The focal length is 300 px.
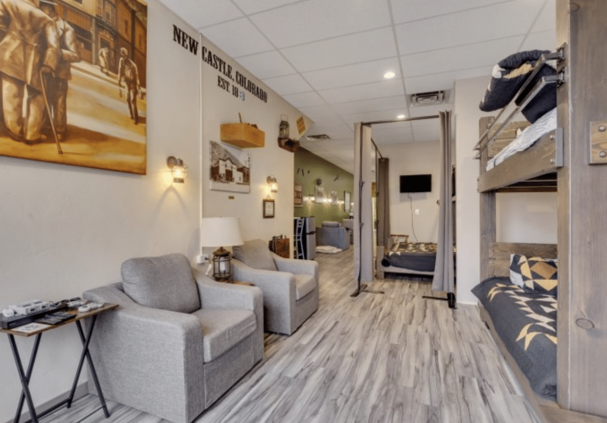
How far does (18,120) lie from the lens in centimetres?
167

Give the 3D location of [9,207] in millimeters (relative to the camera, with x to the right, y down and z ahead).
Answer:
(-1633, -24, 1683)

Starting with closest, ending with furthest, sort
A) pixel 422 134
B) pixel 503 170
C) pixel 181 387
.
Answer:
pixel 181 387
pixel 503 170
pixel 422 134

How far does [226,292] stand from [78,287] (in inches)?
39.8

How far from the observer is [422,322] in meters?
3.38

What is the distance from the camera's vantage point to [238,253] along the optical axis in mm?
3416

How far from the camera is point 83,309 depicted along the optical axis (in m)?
1.72

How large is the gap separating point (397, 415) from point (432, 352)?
990 millimetres

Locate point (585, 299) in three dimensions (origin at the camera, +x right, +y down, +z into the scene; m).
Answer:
(1.11, 0.35, 1.20)

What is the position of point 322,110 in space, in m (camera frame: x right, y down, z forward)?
(0.32, -1.72, 5.16)

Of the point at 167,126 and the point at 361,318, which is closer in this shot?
the point at 167,126

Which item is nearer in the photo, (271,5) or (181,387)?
(181,387)

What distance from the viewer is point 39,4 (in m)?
1.77

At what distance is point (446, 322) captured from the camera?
3.38 m

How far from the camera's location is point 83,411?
6.19 feet

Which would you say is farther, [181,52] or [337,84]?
[337,84]

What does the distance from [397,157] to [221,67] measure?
5252 millimetres

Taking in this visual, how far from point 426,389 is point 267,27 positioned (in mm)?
3312

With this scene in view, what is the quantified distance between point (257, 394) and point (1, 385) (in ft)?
4.69

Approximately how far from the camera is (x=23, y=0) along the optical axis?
5.63 ft

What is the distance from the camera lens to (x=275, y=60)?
3492mm

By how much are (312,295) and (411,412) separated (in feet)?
5.95

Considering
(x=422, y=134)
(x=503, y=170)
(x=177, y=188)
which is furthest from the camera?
(x=422, y=134)
